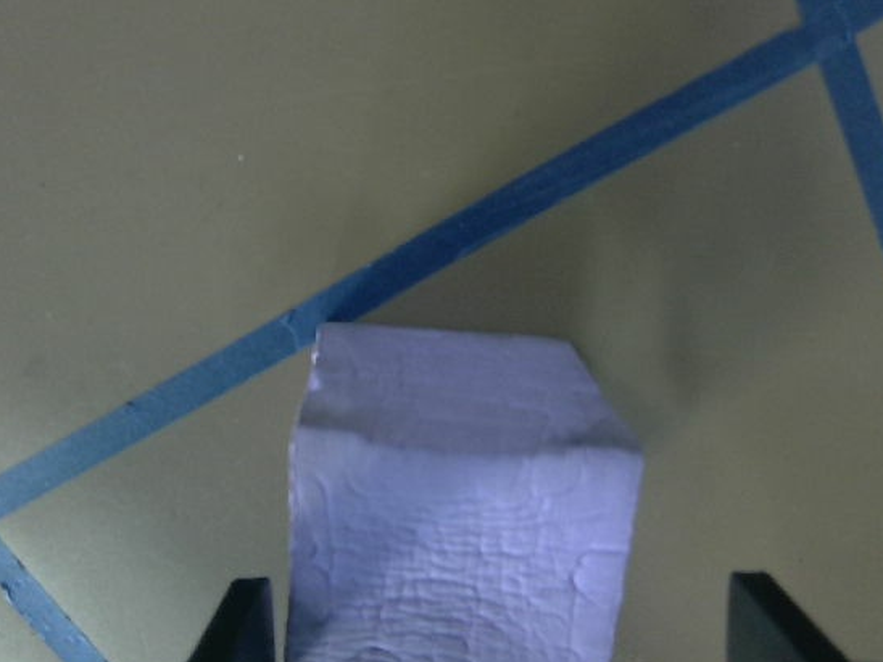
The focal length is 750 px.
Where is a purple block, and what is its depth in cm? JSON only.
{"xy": [456, 540], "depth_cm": 12.9}
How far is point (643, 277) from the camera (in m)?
0.18
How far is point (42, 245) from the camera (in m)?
0.17
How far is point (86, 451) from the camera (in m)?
0.18
